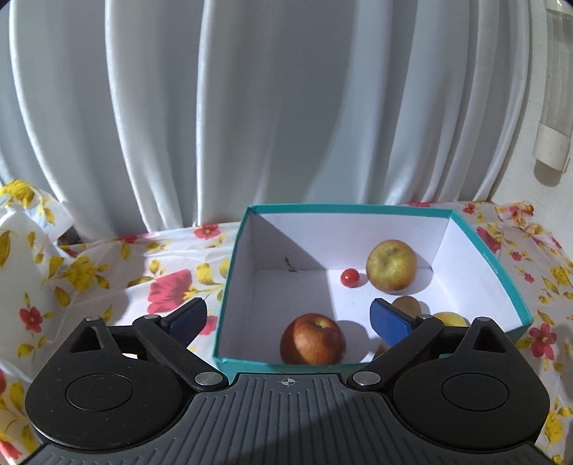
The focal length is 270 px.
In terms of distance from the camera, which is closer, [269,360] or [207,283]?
[269,360]

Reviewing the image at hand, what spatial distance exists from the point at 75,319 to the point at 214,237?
26.9 centimetres

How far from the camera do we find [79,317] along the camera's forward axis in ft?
0.950

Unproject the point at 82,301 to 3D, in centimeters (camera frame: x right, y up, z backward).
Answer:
(-30.9, -9.9, -31.1)

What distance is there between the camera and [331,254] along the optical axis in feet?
1.209

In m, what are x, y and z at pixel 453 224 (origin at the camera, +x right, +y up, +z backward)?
(0.231, 0.016, -0.319)

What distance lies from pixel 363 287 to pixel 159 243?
1.115 ft

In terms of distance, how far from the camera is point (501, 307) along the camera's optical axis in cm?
21.4

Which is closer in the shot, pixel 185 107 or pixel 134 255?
pixel 185 107

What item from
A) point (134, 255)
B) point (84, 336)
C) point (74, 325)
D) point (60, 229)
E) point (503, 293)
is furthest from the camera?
point (134, 255)

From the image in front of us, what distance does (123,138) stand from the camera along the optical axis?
1.006 feet

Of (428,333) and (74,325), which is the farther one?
(74,325)

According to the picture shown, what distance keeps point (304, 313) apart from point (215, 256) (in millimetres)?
168

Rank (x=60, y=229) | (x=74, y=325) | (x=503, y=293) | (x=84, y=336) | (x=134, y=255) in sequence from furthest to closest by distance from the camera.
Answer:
(x=134, y=255)
(x=60, y=229)
(x=74, y=325)
(x=503, y=293)
(x=84, y=336)

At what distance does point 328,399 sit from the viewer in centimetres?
5.4

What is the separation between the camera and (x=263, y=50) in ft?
0.989

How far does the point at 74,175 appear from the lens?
33.3cm

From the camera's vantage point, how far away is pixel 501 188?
549 mm

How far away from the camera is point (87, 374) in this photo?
0.165ft

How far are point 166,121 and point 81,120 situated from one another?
159 mm

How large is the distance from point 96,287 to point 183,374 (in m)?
0.390

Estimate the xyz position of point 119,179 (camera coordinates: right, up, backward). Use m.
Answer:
(-0.284, 0.096, -0.384)

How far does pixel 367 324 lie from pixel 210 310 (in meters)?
0.198
